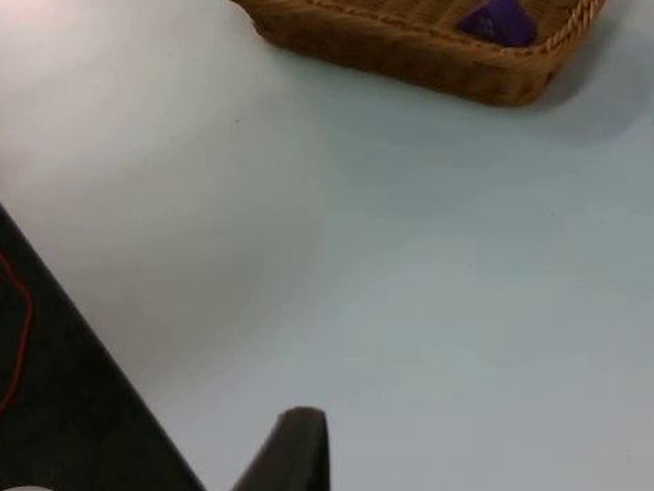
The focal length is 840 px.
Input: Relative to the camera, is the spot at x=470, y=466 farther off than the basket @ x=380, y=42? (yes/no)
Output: No.
